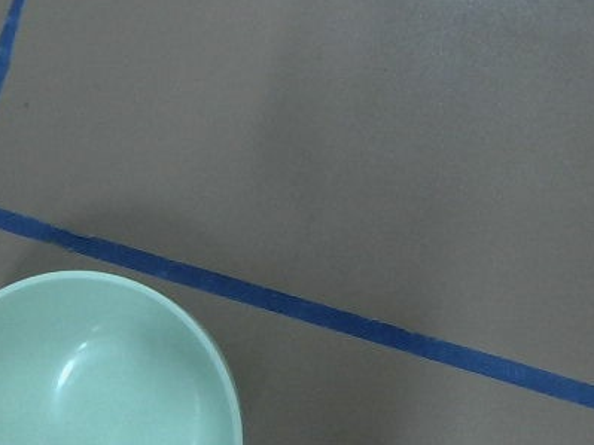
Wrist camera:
Prompt: Distance of the spot at [61, 372] from the lens (centimetres)? Tell me briefly.
Response: The distance from the camera to the spot at [61, 372] is 32.4 centimetres.

Prompt: Depth estimate for the spot at [133, 194], please. I need it in centimetres. Tell me briefly.
Response: The spot at [133, 194] appears at a camera distance of 33.4 centimetres.

Prompt: What is the depth value of the spot at [271, 235] (centimetres)? Tell me briefly.
Response: The estimated depth of the spot at [271, 235] from the camera is 32.4 centimetres.

Prompt: How far away from the viewer does the spot at [9, 134] sit (centimetres)? Tell me briefly.
Response: From where the picture was taken, the spot at [9, 134] is about 34.3 centimetres away.

Prompt: How far is it from the spot at [9, 134] over to the spot at [61, 372] (centimetres)? Tell me briefly.
Response: The straight-line distance between the spot at [9, 134] and the spot at [61, 372] is 11.7 centimetres.

Prompt: From the camera, how far is the spot at [353, 143] (centimetres)? Tell me briefly.
Response: Relative to the camera, the spot at [353, 143] sits at a depth of 32.0 centimetres.

Prompt: Please tell me the depth of the spot at [149, 420] as seen from the camera. I need it in centimetres. Tell me briefly.
Response: The spot at [149, 420] appears at a camera distance of 32.3 centimetres.

